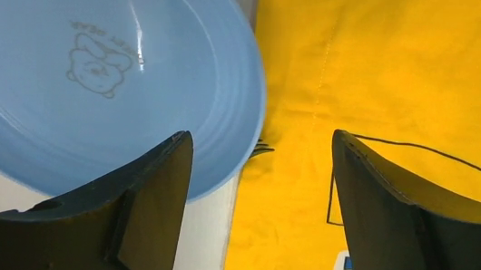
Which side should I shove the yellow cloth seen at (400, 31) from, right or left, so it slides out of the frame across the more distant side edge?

right

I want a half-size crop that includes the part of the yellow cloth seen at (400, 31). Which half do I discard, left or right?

left

